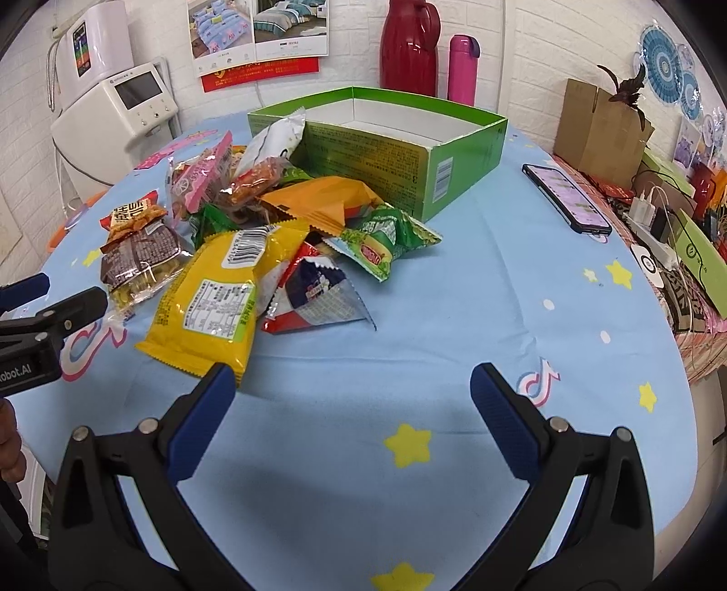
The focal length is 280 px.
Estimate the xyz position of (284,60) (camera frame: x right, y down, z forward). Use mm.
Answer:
(-172, -579, 528)

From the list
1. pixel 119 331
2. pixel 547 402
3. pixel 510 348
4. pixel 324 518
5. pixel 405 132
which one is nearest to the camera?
pixel 324 518

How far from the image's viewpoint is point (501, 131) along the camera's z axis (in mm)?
269

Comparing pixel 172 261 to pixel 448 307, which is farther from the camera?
pixel 172 261

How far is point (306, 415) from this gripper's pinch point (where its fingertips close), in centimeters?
3.9

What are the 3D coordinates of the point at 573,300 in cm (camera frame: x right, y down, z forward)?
(17.3, 1.1, 16.7)

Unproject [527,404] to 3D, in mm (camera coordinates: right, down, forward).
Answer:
(58, 39, 72)

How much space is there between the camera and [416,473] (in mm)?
110

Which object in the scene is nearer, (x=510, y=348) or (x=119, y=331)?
(x=510, y=348)

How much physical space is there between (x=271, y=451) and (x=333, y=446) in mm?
32

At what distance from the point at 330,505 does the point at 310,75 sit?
81.0 cm

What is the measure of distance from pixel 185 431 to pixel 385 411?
9.7 centimetres

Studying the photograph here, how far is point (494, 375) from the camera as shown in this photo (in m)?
0.092

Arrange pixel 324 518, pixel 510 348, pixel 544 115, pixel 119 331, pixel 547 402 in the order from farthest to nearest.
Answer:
pixel 544 115 → pixel 119 331 → pixel 510 348 → pixel 547 402 → pixel 324 518

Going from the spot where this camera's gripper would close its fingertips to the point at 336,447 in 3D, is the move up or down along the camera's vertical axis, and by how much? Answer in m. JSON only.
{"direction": "down", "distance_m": 0.042}

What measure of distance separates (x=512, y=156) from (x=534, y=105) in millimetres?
429

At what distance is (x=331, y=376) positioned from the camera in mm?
147

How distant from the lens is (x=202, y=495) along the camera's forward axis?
3.93 inches

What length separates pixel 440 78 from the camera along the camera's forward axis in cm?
55.2

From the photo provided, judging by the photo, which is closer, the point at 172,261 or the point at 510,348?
the point at 510,348

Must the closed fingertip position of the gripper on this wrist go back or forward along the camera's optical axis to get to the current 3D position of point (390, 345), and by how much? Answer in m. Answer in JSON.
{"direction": "forward", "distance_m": 0.028}

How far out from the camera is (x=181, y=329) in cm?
13.4

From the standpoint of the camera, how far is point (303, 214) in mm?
185

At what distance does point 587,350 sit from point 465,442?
114 millimetres

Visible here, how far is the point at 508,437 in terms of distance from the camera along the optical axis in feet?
0.239

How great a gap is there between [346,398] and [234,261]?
0.330 feet

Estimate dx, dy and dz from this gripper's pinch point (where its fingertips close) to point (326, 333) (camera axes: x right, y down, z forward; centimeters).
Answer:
(-1.6, -0.8, 3.6)
